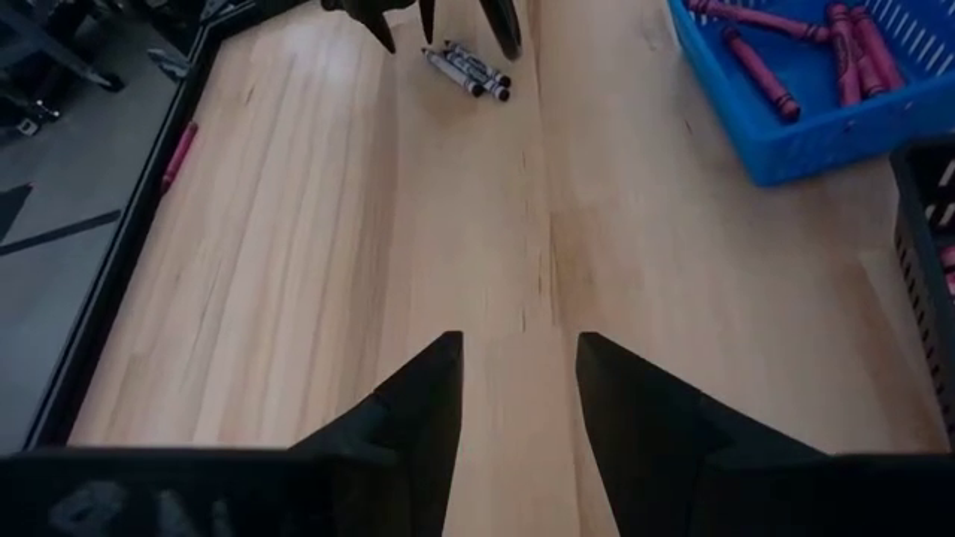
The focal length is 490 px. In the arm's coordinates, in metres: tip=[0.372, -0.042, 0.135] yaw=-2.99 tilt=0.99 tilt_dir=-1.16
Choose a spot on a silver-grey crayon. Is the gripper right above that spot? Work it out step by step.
Silver-grey crayon: pixel (502, 94)
Going straight down, the gripper lands at: (616, 472)
Error right in the picture ≈ -0.038 m
Error up in the picture ≈ 0.257 m
Picture right, in the arm's axes = (cos(yaw), sin(yaw)) = (cos(-2.99), sin(-2.99)) = (-0.989, -0.151)
Picture up, in the arm's axes = (-sin(yaw), cos(yaw)) = (0.151, -0.989)
Move = error right × picture right + error up × picture up = -0.038 × (-0.989, -0.151) + 0.257 × (0.151, -0.989) = (0.076, -0.248) m
Target = tip + move = (0.372, -0.042) + (0.076, -0.248) = (0.448, -0.290) m
Distance to move = √(0.076² + (-0.248)²) = 0.259 m
Lined up (within 0.02 m)? 0.259 ≥ 0.02, so no
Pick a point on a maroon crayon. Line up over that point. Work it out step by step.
Maroon crayon: pixel (773, 90)
Going straight down, the gripper lands at: (616, 472)
Error right in the picture ≈ 0.117 m
Error up in the picture ≈ 0.183 m
Picture right, in the arm's axes = (cos(yaw), sin(yaw)) = (cos(-2.99), sin(-2.99)) = (-0.989, -0.151)
Picture up, in the arm's axes = (-sin(yaw), cos(yaw)) = (0.151, -0.989)
Move = error right × picture right + error up × picture up = 0.117 × (-0.989, -0.151) + 0.183 × (0.151, -0.989) = (-0.088, -0.199) m
Target = tip + move = (0.372, -0.042) + (-0.088, -0.199) = (0.284, -0.241) m
Distance to move = √((-0.088)² + (-0.199)²) = 0.218 m
Lined up already (within 0.02 m)? 0.218 ≥ 0.02, so no
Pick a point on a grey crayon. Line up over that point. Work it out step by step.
Grey crayon: pixel (436, 58)
Going straight down, the gripper lands at: (616, 472)
Error right in the picture ≈ -0.091 m
Error up in the picture ≈ 0.320 m
Picture right, in the arm's axes = (cos(yaw), sin(yaw)) = (cos(-2.99), sin(-2.99)) = (-0.989, -0.151)
Picture up, in the arm's axes = (-sin(yaw), cos(yaw)) = (0.151, -0.989)
Move = error right × picture right + error up × picture up = -0.091 × (-0.989, -0.151) + 0.320 × (0.151, -0.989) = (0.138, -0.303) m
Target = tip + move = (0.372, -0.042) + (0.138, -0.303) = (0.510, -0.345) m
Distance to move = √(0.138² + (-0.303)²) = 0.333 m
Lined up already (within 0.02 m)? 0.333 ≥ 0.02, so no
